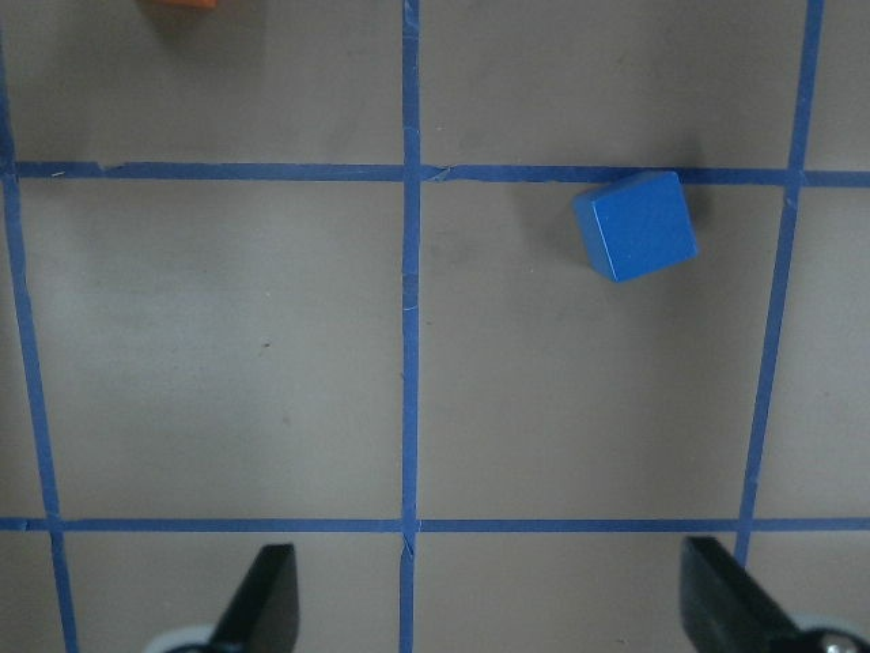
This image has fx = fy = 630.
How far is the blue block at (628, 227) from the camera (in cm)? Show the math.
Real size ≈ 6.0 cm
Endpoints: (585, 242), (687, 208)
Apparent size = √((687 − 585)² + (242 − 208)²) = 108 px
Depth = focal length × real size ÷ apparent size = 630 × 6.0 ÷ 108 = 35.0 cm
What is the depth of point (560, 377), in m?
0.421
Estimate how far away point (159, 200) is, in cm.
38.9
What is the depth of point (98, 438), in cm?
42.4
